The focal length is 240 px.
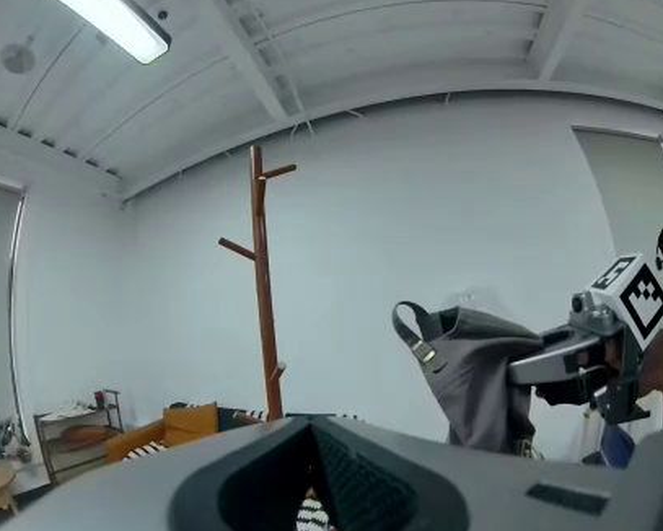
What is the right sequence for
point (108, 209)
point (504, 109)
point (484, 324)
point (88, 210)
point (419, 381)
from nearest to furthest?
point (484, 324), point (419, 381), point (504, 109), point (88, 210), point (108, 209)

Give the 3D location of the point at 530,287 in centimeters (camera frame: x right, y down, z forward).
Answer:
(122.1, 9.8, 130.6)

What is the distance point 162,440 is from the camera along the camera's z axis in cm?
135.5

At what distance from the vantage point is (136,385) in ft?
5.82

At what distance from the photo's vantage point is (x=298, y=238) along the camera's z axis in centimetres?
171.6

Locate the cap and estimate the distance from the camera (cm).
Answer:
(484, 375), 21.6 cm

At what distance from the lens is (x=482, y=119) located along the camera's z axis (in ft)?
5.21

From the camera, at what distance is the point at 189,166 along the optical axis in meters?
2.15

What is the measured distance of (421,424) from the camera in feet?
4.16

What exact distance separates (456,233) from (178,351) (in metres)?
2.28

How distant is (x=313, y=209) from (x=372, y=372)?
1.17 metres

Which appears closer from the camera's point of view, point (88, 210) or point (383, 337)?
point (383, 337)

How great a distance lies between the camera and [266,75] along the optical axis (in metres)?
1.39

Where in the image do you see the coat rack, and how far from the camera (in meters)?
[264, 294], 0.541 meters

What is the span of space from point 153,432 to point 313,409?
1.31 m

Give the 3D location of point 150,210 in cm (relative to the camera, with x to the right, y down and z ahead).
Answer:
(-184.8, -62.4, 216.5)

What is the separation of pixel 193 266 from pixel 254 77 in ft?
4.88

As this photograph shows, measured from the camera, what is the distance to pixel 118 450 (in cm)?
103.6

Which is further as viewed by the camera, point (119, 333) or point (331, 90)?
point (119, 333)
